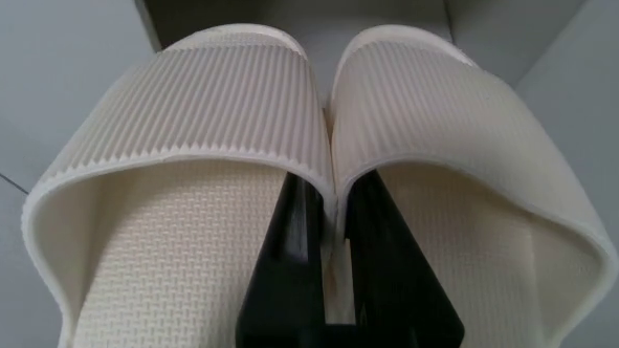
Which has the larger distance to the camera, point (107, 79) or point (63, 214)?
Point (107, 79).

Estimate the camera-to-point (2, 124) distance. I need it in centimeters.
31.3 centimeters.

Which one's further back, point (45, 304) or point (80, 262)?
Point (45, 304).

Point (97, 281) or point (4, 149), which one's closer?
Point (97, 281).

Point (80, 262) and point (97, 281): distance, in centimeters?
0.9 centimeters.

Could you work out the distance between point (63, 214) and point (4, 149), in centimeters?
34.0 centimeters.

